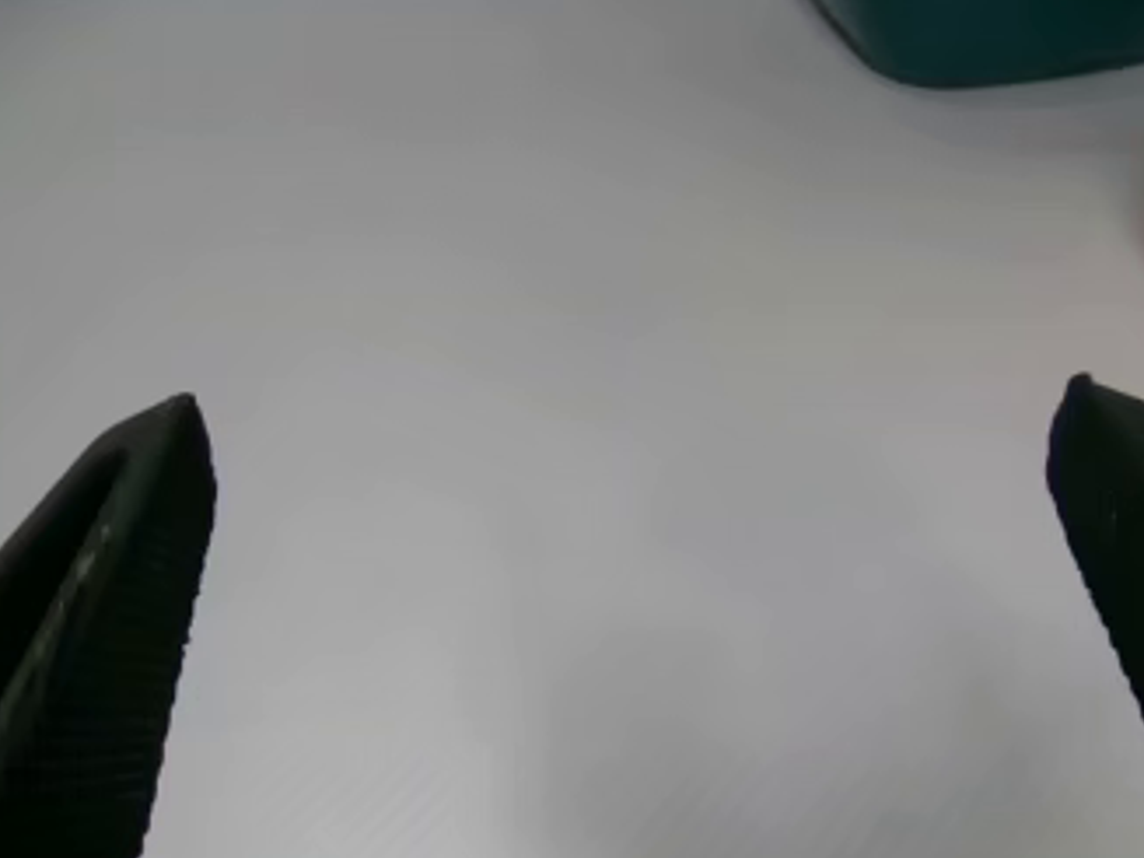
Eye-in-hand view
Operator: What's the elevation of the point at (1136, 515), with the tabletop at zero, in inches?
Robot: Roughly 6.9 in
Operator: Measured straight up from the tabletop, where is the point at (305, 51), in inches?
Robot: Roughly 0.0 in
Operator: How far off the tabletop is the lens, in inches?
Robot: Roughly 10.1 in
